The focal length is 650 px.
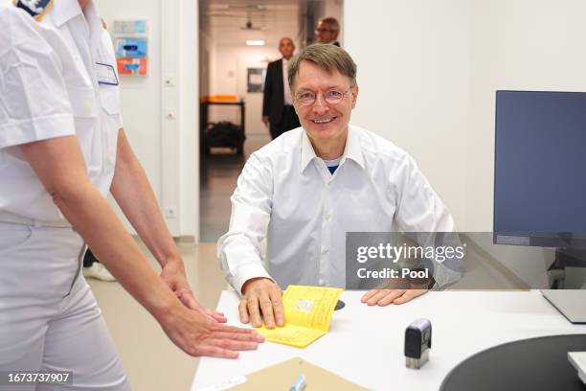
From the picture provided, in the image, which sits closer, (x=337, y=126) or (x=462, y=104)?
(x=337, y=126)

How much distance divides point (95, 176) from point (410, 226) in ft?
3.85

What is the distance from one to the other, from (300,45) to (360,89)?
9.19 meters

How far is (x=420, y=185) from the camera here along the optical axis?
2.22m

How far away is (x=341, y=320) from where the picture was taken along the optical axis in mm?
1567

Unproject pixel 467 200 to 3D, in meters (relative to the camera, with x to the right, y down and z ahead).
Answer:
(1.53, 0.05, 5.66)

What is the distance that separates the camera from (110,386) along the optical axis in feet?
5.17

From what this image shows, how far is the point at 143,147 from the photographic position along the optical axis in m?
5.66

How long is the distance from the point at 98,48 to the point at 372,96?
431 centimetres

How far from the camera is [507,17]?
4.72m

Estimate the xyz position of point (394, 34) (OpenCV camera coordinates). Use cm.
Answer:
(87, -137, 554)

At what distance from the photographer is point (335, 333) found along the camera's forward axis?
1483 mm

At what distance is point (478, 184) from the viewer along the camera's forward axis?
537cm

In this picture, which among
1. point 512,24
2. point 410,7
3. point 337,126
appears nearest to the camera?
point 337,126

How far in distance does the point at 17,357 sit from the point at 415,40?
4804 mm

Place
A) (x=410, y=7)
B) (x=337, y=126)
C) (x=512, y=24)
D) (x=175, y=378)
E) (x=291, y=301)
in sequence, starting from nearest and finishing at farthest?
(x=291, y=301) → (x=337, y=126) → (x=175, y=378) → (x=512, y=24) → (x=410, y=7)

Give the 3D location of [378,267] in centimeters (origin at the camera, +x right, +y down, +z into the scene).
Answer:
(24, 21, 184)

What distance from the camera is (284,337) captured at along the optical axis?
1446 millimetres

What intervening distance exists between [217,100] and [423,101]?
47.1ft

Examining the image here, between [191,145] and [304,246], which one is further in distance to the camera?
[191,145]

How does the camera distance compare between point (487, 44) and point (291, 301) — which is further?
point (487, 44)

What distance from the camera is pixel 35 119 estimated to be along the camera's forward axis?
116cm

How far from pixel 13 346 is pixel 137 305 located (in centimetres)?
281
